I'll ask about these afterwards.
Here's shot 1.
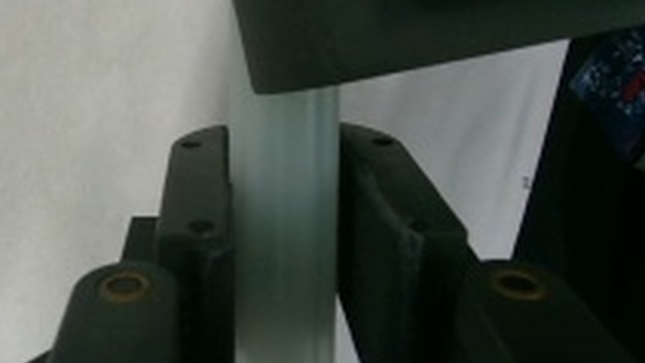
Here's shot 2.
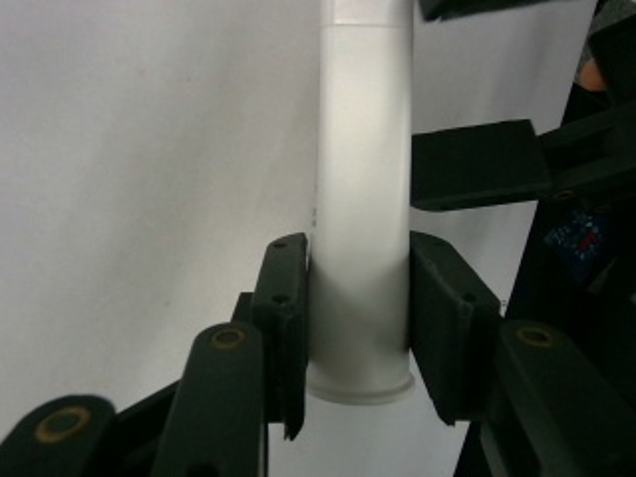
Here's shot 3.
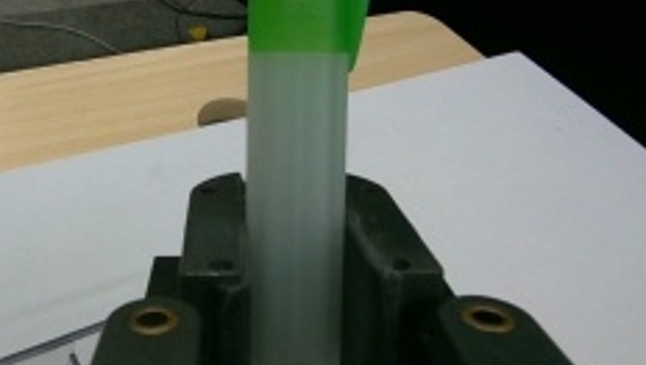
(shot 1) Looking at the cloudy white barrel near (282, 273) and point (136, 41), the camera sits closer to the cloudy white barrel near (282, 273).
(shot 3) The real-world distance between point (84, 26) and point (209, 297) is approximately 162.4cm.
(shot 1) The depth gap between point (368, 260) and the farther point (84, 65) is 5.3cm.
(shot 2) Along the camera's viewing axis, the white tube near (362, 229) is 8.0cm out.
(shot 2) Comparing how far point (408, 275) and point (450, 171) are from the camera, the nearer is point (408, 275).
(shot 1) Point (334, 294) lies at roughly 9.3cm from the camera.
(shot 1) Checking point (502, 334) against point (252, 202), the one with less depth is point (502, 334).
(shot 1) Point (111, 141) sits 14.3cm from the camera.
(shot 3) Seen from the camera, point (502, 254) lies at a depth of 32.9cm.
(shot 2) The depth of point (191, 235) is 17.3cm.
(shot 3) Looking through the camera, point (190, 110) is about 36.7cm away.
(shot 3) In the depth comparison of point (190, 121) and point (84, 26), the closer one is point (190, 121).
